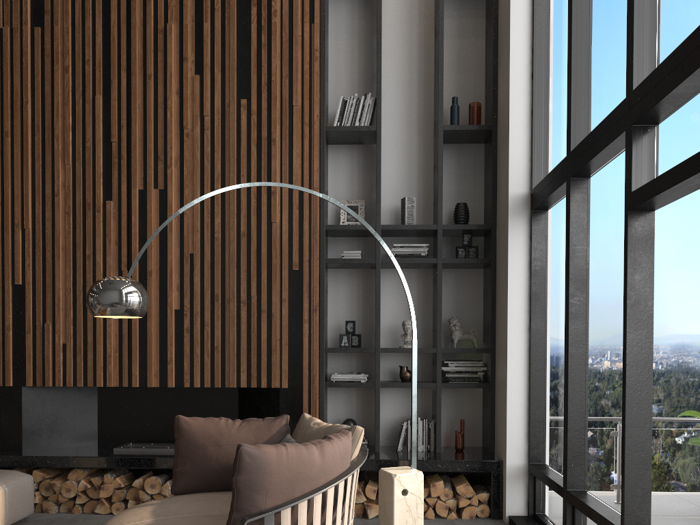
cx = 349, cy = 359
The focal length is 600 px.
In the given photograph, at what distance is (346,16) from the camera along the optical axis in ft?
17.3

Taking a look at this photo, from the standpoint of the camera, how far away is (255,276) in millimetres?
4843

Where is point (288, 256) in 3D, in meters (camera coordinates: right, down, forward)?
(-0.50, -0.84, 4.85)

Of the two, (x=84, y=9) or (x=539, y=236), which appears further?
(x=84, y=9)

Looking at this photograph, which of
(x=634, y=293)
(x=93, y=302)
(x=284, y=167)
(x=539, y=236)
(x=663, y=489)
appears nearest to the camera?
(x=634, y=293)

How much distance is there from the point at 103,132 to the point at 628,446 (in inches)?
178

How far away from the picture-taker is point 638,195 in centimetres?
270

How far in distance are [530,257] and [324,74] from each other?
2289 mm

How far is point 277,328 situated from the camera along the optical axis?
485cm

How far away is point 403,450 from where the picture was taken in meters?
5.08

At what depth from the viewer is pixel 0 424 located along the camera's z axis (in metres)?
4.97

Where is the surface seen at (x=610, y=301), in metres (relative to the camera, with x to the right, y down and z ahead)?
(1.42, -0.32, 3.26)

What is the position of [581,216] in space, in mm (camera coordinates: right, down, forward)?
(1399, -868, 3618)

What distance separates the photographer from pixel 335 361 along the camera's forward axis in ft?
17.5

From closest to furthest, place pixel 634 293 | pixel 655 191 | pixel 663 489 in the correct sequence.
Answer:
pixel 655 191, pixel 634 293, pixel 663 489

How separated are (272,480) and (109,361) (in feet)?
8.93

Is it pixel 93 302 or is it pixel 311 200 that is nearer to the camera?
pixel 93 302

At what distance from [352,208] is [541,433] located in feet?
7.98

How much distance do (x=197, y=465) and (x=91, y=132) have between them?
2982 millimetres

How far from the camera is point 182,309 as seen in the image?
4.89m

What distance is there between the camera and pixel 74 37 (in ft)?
16.0

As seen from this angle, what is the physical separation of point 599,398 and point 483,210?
2417 millimetres

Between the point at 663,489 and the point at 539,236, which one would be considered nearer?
the point at 539,236
